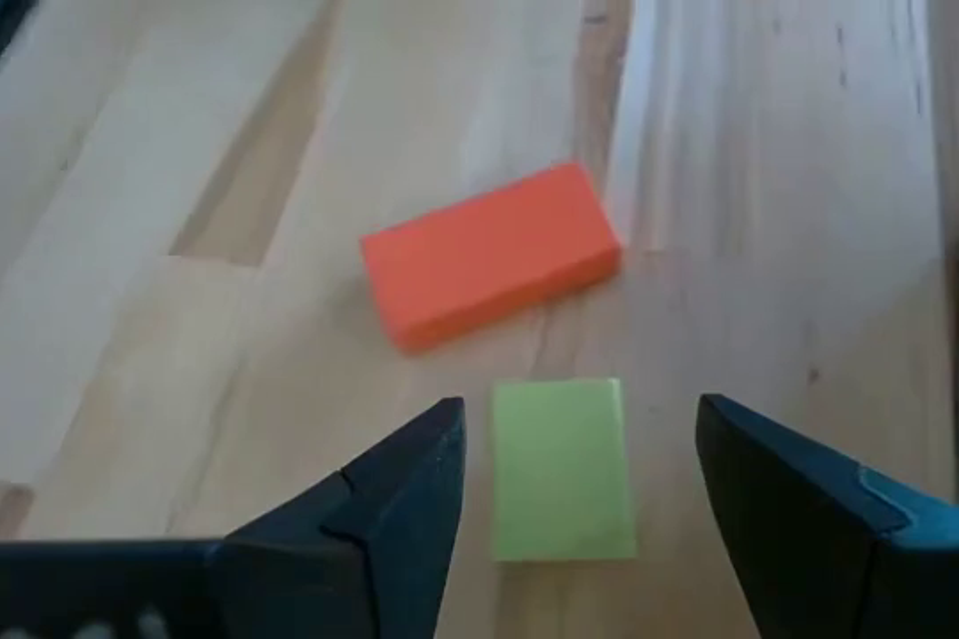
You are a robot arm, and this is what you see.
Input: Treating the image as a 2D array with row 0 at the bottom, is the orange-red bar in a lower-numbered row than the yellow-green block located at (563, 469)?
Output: no
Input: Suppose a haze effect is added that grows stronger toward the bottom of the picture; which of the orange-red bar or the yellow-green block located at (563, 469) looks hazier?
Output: the yellow-green block
